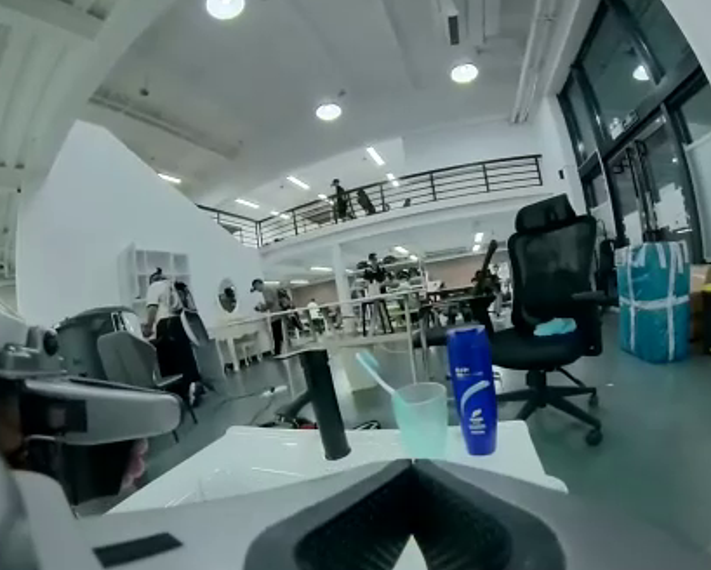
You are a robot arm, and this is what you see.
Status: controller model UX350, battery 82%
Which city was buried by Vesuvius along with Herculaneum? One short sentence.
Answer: Pompeii was buried along with Herculaneum in AD 79.
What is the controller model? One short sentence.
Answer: The controller model is UX350.
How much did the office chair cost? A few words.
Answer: Can't tell from the photo.
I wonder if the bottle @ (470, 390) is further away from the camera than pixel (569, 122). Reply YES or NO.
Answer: NO.
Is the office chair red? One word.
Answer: No
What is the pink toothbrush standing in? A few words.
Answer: It's light teal, in a cup.
